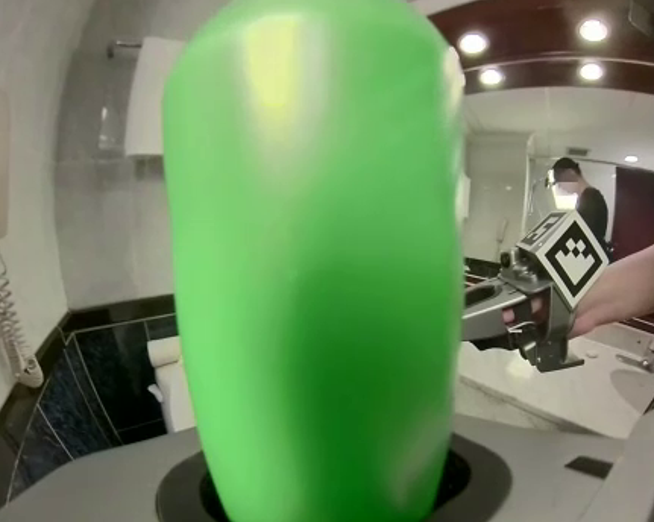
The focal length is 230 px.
[request] How far is the bottle @ (305, 255) from me, looking through this camera? Use cm. Round it. Answer in JSON.
[reply] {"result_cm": 4}
[request] Can you tell how far the surface at (475, 234) is from the camera? Use cm. Round it. Answer in JSON.
[reply] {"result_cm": 213}
[request] Find the distance between the surface at (164, 325) and the camera. Use cm. Round it. Answer in JSON.
[reply] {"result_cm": 63}
[request] Is the distance from the camera to the surface at (516, 330) greater than the distance to the surface at (161, 367)? Answer in JSON.
[reply] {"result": false}
[request] For my depth test, please say which of the surface at (275, 260) and the surface at (134, 393) is the farther object. Answer in JSON.
[reply] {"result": "surface at (134, 393)"}
